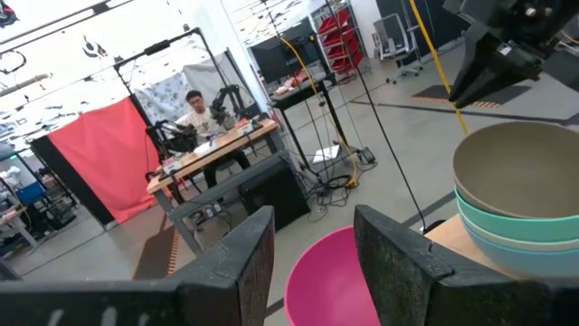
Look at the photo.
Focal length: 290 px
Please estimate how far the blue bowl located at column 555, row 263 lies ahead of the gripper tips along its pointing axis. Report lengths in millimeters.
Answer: approx. 160 millimeters
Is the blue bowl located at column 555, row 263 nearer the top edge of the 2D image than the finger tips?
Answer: no
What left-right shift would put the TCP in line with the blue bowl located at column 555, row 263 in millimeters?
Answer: right 271 millimeters
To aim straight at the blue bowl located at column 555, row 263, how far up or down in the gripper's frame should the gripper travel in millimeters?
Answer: down 148 millimeters
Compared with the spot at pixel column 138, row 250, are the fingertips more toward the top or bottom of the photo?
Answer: top
